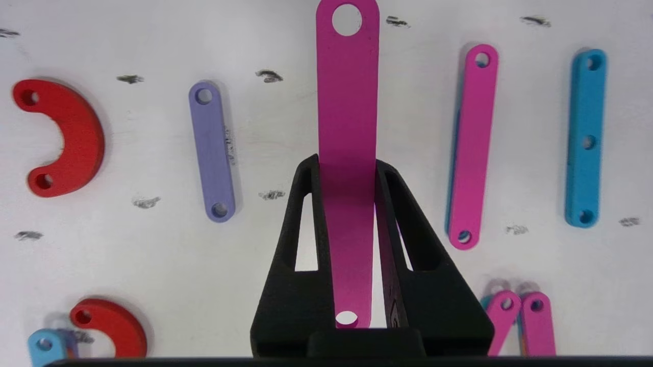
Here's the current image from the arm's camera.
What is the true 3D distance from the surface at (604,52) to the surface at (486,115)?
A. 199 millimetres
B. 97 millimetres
B.
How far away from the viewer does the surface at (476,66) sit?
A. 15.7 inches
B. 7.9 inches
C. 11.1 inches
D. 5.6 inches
B.
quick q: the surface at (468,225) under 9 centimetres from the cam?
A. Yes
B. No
B.
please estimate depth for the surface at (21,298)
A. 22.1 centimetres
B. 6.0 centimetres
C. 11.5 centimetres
A.
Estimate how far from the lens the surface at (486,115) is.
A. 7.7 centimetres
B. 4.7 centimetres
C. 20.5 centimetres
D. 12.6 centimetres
C.
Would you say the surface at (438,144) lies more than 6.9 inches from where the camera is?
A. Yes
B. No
A.
